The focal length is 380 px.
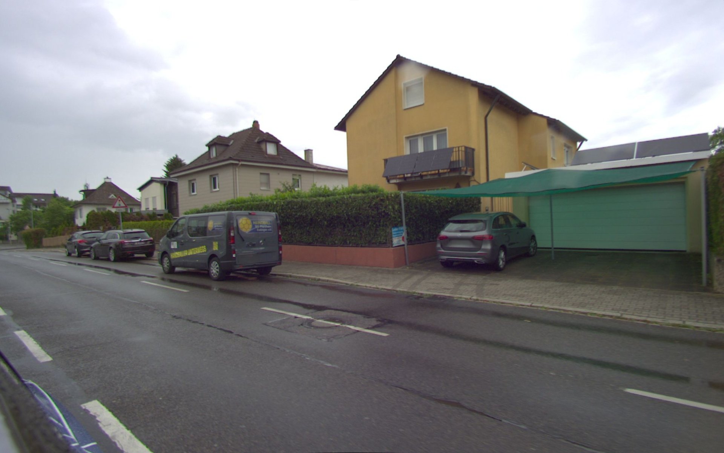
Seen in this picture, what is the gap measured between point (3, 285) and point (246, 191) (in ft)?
61.4

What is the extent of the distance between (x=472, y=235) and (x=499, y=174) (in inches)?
377

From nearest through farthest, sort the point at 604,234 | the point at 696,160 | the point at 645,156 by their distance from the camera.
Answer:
the point at 696,160 → the point at 645,156 → the point at 604,234

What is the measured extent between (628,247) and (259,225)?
1177 cm

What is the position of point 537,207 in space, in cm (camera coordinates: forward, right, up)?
(1399, 673, 63)

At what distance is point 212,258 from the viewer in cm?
1103

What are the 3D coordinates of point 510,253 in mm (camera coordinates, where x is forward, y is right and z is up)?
(10462, 4279, -754)

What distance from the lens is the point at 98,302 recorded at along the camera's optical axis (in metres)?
8.04

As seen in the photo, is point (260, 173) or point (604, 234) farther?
point (260, 173)

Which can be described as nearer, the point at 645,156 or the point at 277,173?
the point at 645,156

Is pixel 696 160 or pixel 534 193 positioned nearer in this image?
pixel 534 193

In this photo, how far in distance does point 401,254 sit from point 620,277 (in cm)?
566

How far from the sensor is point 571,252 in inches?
516

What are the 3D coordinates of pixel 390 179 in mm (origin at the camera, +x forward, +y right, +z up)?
(19699, 1808, 2338)

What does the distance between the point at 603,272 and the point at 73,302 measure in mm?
12210

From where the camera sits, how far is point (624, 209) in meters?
12.3

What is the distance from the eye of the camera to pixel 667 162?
1124 cm

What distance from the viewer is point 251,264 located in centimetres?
1069

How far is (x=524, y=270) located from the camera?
10323 mm

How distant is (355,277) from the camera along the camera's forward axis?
10732 mm

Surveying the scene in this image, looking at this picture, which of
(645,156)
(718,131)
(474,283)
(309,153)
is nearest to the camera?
(474,283)

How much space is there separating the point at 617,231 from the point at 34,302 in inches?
638

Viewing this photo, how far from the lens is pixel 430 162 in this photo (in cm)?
1674
